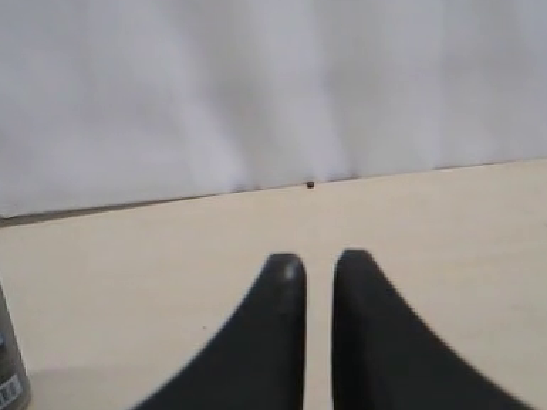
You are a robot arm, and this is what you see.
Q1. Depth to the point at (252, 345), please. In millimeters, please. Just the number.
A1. 86

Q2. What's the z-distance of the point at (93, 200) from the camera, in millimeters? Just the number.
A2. 735

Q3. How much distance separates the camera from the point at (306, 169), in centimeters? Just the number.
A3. 72.9

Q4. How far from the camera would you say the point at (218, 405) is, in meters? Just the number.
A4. 0.071

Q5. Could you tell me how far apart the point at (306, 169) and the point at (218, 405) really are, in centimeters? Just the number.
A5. 66.2

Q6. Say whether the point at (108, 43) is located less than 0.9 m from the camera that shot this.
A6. yes

